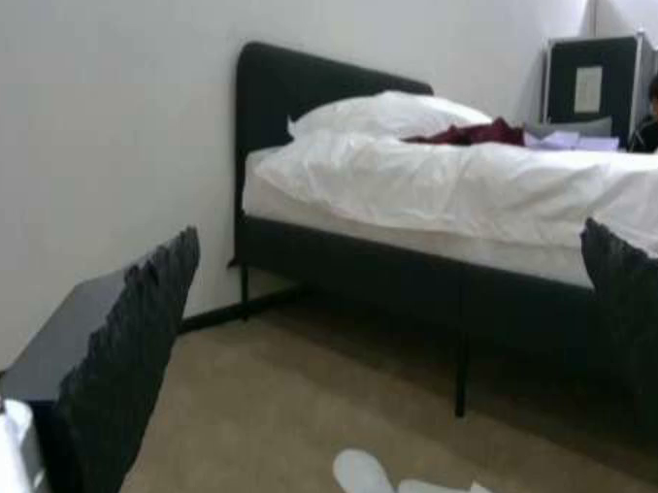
**Question:** Is the point at (x=618, y=40) more than 9 m from where the picture was taken?
A: Yes
B: No
**Answer:** B: No

**Question:** Checking: how far is the point at (x=460, y=43) from my camera right now?
A: 3.02 m
B: 2.02 m
C: 1.35 m
D: 4.51 m
**Answer:** A: 3.02 m

**Question:** Estimate how far from the lens the point at (x=371, y=486) is.
A: 0.48 m
B: 1.00 m
**Answer:** B: 1.00 m

**Question:** how far away is the point at (x=633, y=29) from the camera in this shot
A: 4.87 m
B: 1.42 m
C: 2.63 m
**Answer:** A: 4.87 m

**Question:** In three-dimensional space, how far apart are the point at (x=476, y=92) and the point at (x=618, y=40)?
A: 0.65 m
B: 0.42 m
C: 1.01 m
D: 1.56 m
**Answer:** D: 1.56 m

**Question:** the point at (x=149, y=11) further than 0.89 m from cam
A: No
B: Yes
**Answer:** B: Yes

